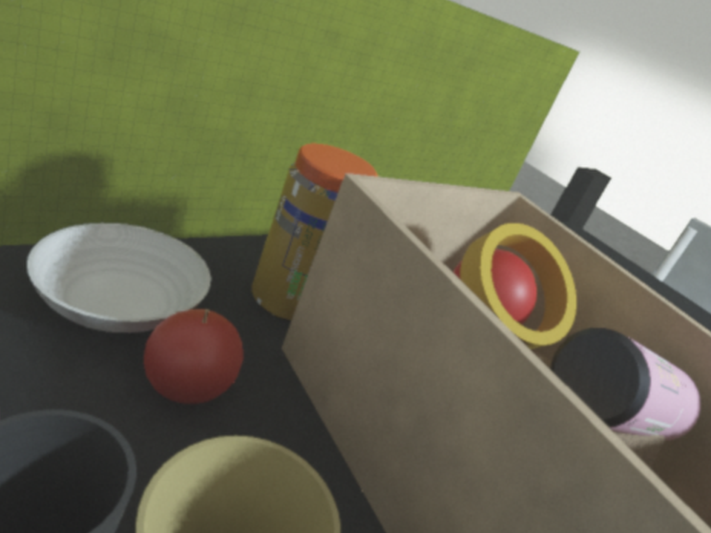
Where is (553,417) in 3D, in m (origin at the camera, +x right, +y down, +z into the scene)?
(0.094, 0.071, 0.263)

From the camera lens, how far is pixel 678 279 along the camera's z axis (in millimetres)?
1619

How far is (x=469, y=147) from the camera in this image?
3.435 ft

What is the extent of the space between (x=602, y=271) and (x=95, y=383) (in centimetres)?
38.9

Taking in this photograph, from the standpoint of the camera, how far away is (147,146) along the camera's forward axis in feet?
2.23

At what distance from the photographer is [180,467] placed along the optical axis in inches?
10.91

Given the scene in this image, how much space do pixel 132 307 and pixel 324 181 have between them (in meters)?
0.19

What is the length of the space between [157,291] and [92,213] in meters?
0.27

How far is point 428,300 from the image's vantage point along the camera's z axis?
33.3 centimetres

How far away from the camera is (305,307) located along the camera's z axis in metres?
0.45

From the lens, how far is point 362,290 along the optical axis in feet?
1.27

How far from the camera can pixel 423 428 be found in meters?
0.34

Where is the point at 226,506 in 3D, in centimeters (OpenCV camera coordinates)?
(-6.9, 12.8, 30.8)

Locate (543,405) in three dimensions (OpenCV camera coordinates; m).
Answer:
(0.091, 0.067, 0.268)

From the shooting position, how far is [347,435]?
0.41m
